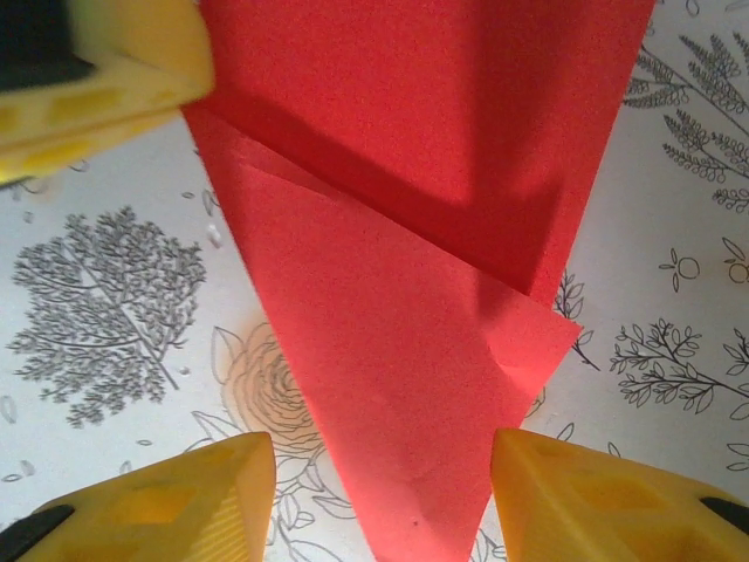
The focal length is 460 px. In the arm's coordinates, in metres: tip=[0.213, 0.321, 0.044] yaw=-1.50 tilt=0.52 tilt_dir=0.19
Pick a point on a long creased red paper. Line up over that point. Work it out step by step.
Long creased red paper: at (453, 120)
Where the gripper would land: (390, 422)
Error right in the image ≈ 0.019 m
Error up in the image ≈ 0.078 m
Image right, in the arm's axes = (cos(yaw), sin(yaw)) = (cos(-1.50), sin(-1.50)) = (0.071, -0.997)
Image up, in the arm's axes = (-sin(yaw), cos(yaw)) = (0.997, 0.071)
Move = error right * image right + error up * image up = 0.019 * (0.071, -0.997) + 0.078 * (0.997, 0.071) = (0.079, -0.013) m
Target = tip + move = (0.213, 0.321) + (0.079, -0.013) = (0.292, 0.308) m
Distance to move = sqrt(0.079^2 + (-0.013)^2) = 0.080 m
Already lined up (within 0.02 m)? 0.080 >= 0.02, so no
